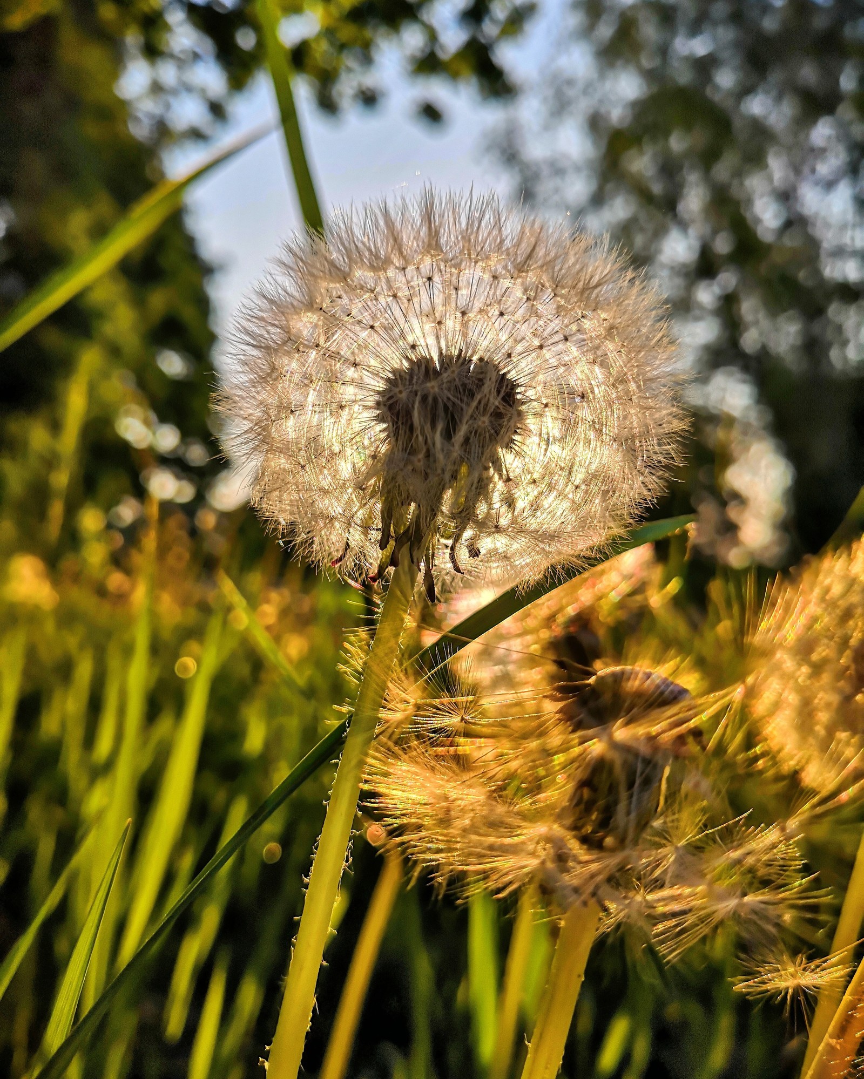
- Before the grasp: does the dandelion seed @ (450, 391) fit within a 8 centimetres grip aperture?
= Yes.
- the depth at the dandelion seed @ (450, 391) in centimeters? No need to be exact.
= 14
